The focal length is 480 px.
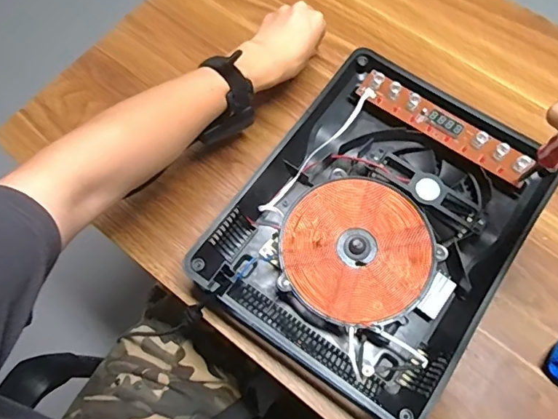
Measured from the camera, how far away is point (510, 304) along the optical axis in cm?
53.0

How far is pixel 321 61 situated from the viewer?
2.116ft

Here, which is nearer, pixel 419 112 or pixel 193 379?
pixel 419 112

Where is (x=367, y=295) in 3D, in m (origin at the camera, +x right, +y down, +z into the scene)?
(0.087, 0.085, 0.473)

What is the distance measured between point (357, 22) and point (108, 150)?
0.442 metres

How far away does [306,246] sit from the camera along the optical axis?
498 mm

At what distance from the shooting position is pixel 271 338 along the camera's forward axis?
0.510m

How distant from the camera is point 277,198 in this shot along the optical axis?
54.9 centimetres

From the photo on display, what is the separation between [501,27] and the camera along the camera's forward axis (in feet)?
2.206

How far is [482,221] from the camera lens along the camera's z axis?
51.4 centimetres

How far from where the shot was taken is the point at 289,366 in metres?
0.512

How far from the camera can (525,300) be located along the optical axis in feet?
1.739

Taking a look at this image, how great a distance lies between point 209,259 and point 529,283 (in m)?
0.352

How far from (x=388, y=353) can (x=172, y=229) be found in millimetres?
279

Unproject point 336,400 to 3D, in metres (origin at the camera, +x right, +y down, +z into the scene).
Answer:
(0.061, 0.202, 0.507)

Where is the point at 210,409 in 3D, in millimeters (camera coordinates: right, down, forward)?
(-94, 273, 653)

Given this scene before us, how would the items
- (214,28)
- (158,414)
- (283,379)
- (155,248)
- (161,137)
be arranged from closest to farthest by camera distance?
(161,137)
(283,379)
(155,248)
(158,414)
(214,28)

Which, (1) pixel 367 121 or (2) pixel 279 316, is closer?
(2) pixel 279 316

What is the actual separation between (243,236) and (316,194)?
97 millimetres

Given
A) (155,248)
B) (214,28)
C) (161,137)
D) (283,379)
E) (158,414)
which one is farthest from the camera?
(214,28)

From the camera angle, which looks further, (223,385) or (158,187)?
(223,385)

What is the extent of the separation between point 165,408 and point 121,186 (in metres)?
0.358

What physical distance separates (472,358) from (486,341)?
24 millimetres
